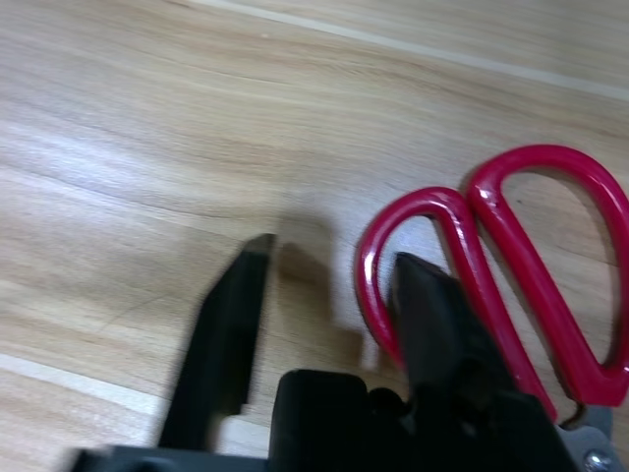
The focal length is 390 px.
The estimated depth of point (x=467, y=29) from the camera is 4.9 in.
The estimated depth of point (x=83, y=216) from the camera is 5.0 in.
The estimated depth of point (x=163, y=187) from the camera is 5.0 in.
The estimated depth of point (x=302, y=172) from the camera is 4.9 in.
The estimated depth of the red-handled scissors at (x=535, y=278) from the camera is 4.5 in.
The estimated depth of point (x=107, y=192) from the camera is 5.0 in.
